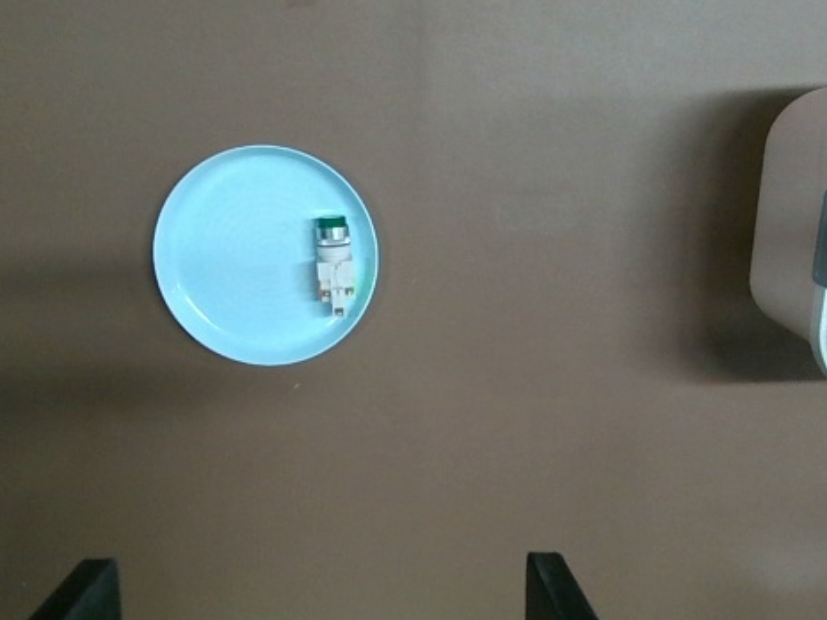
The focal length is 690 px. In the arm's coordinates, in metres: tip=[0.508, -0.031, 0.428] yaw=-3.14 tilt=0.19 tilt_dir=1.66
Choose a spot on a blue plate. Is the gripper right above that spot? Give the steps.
Blue plate: pixel (235, 276)
Spot straight below the gripper: (348, 251)
Gap right in the image ≈ -0.097 m
Gap up in the image ≈ -0.023 m
Image right, in the arm's axes = (cos(yaw), sin(yaw)) = (cos(-3.14), sin(-3.14)) = (-1.000, -0.002)
Image up, in the arm's axes = (-sin(yaw), cos(yaw)) = (0.002, -1.000)
Move = gap right × image right + gap up × image up = -0.097 × (-1.000, -0.002) + (-0.023) × (0.002, -1.000) = (0.097, 0.023) m
New position = tip + move = (0.508, -0.031) + (0.097, 0.023) = (0.605, -0.008) m
Length of the move = √(0.097² + 0.023²) = 0.100 m
Lined up (within 0.02 m)? 0.100 ≥ 0.02, so no
